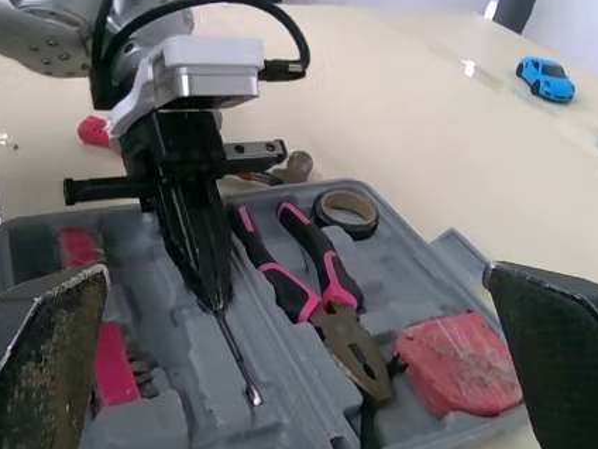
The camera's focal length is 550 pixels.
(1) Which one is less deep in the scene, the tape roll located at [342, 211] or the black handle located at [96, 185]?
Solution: The black handle
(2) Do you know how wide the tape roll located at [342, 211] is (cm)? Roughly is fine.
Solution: About 4 centimeters
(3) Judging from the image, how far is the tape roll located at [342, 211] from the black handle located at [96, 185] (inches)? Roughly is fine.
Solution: About 6 inches
